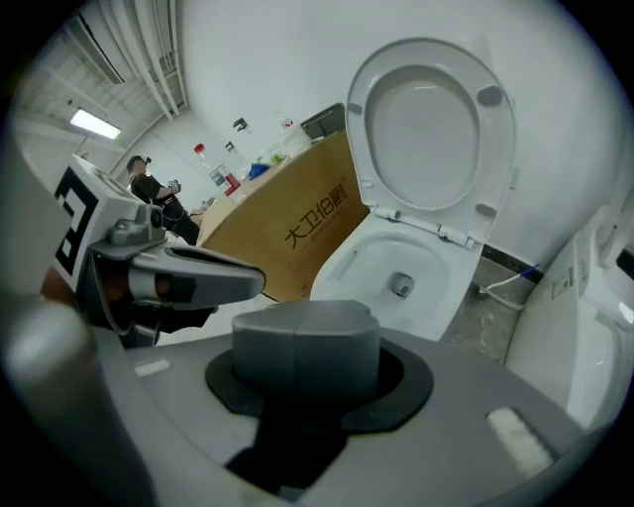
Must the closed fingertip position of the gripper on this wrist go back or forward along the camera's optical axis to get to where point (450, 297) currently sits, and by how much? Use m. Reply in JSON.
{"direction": "forward", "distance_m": 0.142}

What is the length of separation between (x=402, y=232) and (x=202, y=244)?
1.960ft

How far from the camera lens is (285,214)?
1.693 ft

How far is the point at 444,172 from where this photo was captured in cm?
22.7

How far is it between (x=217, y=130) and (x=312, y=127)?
261.7cm

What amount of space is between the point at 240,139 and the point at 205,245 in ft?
6.696

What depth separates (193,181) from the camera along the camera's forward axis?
258.1 centimetres

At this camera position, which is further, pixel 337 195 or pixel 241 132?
pixel 241 132

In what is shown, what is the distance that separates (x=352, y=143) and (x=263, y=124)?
1.230 meters

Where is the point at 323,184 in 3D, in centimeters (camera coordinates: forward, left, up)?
(55.8, -1.9, 26.3)

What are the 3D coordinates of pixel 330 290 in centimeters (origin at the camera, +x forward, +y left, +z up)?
(42.9, -3.4, -11.5)

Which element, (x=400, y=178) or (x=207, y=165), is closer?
(x=400, y=178)

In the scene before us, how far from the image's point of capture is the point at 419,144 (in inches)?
9.01

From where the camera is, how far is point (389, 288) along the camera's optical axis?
1.746ft

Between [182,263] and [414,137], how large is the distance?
15.73 inches

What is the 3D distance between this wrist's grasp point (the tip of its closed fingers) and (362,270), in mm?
429

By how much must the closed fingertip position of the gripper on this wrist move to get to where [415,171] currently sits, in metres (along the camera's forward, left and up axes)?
(0.172, -0.225, 0.233)

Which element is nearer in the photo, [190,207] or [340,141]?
[340,141]

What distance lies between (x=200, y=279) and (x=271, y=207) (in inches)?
16.95

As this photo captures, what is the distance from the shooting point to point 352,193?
0.665m

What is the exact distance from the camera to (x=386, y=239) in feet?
1.512

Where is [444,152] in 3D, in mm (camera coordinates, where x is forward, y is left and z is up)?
(201, -237, 186)

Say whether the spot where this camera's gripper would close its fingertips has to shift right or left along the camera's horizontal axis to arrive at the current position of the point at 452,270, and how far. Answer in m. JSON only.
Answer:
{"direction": "right", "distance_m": 0.314}

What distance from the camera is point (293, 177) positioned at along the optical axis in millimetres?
477

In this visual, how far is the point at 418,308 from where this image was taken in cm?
37.2

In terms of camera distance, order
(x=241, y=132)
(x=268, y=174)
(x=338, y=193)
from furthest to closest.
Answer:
(x=241, y=132)
(x=338, y=193)
(x=268, y=174)

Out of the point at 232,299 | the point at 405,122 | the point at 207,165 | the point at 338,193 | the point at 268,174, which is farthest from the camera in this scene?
the point at 338,193
